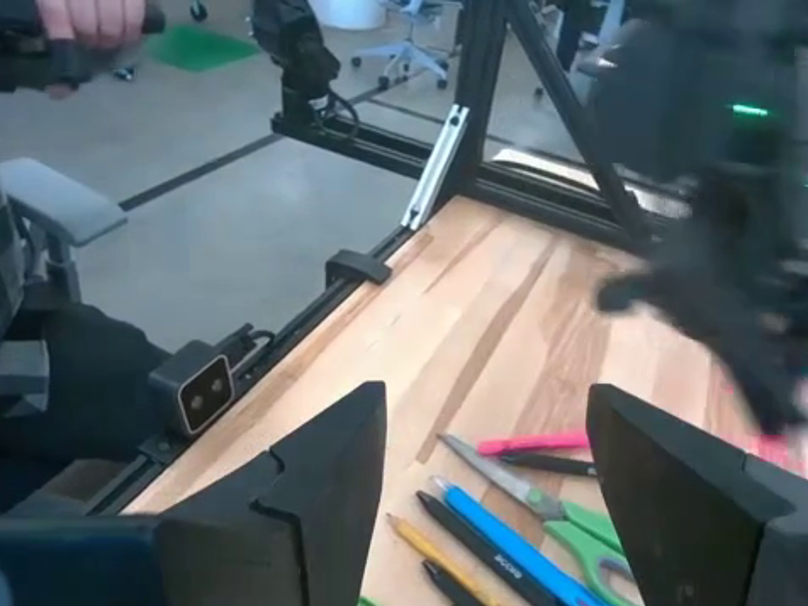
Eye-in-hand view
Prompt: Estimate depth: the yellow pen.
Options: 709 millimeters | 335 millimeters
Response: 335 millimeters

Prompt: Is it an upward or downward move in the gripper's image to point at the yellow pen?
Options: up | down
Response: down

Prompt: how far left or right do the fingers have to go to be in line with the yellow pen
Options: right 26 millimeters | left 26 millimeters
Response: left 26 millimeters

